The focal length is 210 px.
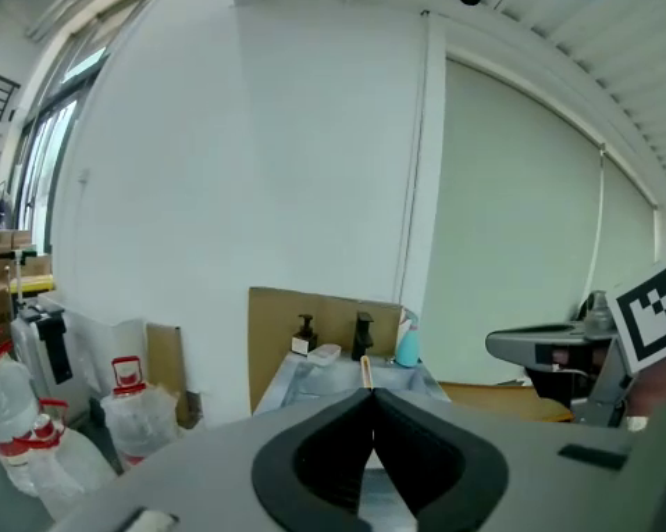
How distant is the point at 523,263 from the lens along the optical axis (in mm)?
950

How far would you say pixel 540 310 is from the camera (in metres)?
0.963

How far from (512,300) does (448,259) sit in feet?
1.749

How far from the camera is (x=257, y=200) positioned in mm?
817

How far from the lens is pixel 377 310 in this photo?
77.7cm

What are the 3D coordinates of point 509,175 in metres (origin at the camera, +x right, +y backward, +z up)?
(0.999, -0.928, 0.562)

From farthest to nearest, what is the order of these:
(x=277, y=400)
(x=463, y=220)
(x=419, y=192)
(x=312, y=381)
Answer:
(x=463, y=220), (x=419, y=192), (x=312, y=381), (x=277, y=400)

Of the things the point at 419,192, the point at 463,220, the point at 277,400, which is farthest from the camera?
the point at 463,220

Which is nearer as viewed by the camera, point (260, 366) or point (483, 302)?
point (260, 366)

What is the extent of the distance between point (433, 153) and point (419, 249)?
417mm

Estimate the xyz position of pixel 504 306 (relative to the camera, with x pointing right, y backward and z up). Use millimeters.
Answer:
(985, -959, -220)

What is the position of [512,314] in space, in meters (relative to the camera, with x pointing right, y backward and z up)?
(1.068, -0.961, -0.278)

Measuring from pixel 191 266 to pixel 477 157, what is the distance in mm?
1498

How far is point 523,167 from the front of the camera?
0.922 m

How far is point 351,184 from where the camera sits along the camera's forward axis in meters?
0.802

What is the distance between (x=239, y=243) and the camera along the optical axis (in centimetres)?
82.3

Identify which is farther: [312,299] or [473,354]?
[473,354]

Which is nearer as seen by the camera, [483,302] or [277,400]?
[277,400]

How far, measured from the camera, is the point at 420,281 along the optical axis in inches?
30.61

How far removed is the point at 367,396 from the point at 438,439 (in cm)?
4.5

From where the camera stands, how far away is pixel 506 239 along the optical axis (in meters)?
0.945

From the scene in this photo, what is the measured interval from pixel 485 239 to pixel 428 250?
475mm

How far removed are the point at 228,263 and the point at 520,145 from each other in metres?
1.738
